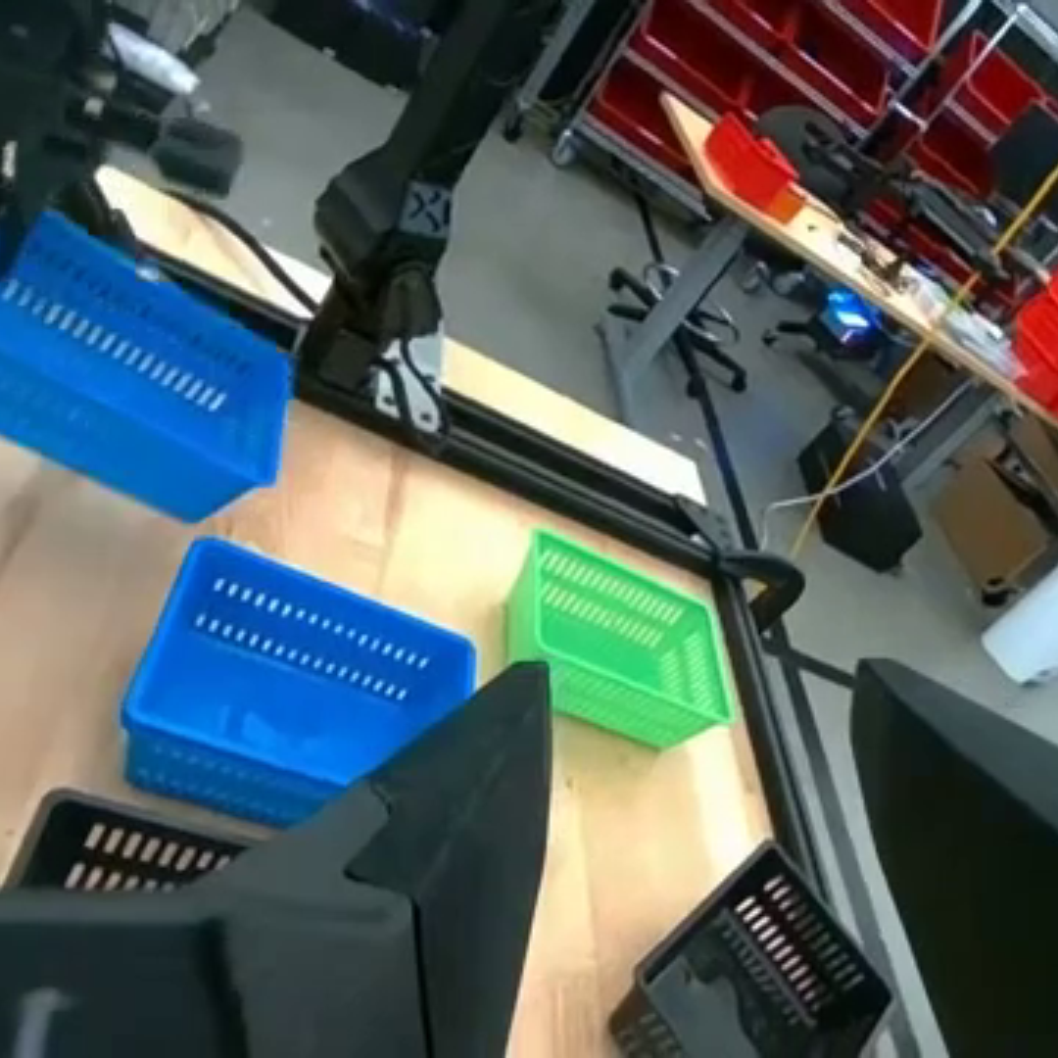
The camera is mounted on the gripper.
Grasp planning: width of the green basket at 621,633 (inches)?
about 6.2 inches
